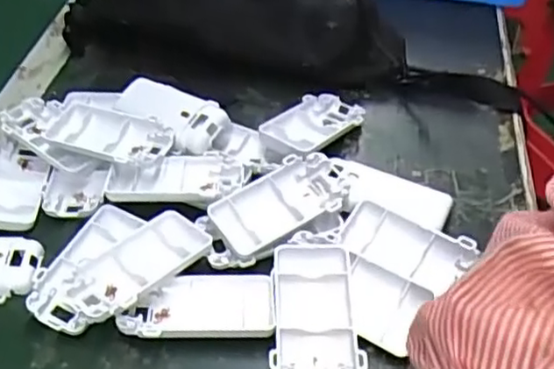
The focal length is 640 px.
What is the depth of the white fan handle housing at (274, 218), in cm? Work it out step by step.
Endpoints: (207, 257), (346, 174)
True span ≈ 10.9 cm
Apparent span = sqrt((346 - 207)^2 + (257 - 174)^2) = 162 px
Depth = focal length * true span / apparent span = 640 * 10.9 / 162 = 43.1 cm
